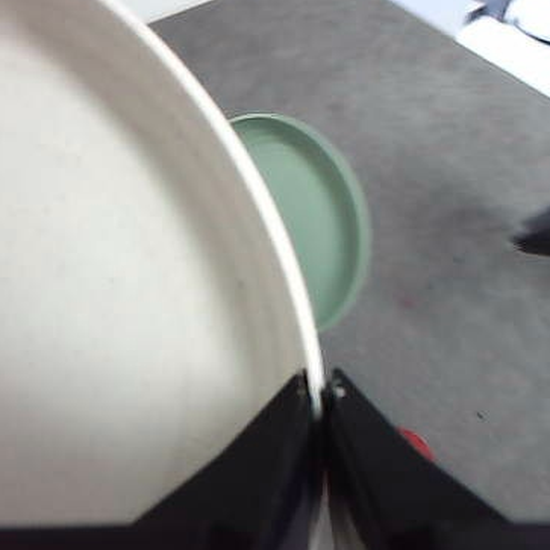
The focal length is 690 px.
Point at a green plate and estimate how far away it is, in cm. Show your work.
Position in the image: (315, 215)
Edges: (278, 114), (355, 296)
Size in the image = sqrt((355 - 278)^2 + (296 - 114)^2) = 198 px
Real size: about 16.2 cm
Depth = focal length * real size / size in the image = 690 * 16.2 / 198 = 56.5 cm
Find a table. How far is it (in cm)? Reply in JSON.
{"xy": [505, 314], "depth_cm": 71.0}
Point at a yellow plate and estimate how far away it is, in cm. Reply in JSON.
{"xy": [18, 237], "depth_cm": 16.1}
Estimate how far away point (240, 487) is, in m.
0.087
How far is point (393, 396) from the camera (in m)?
0.627
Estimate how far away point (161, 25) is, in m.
0.942
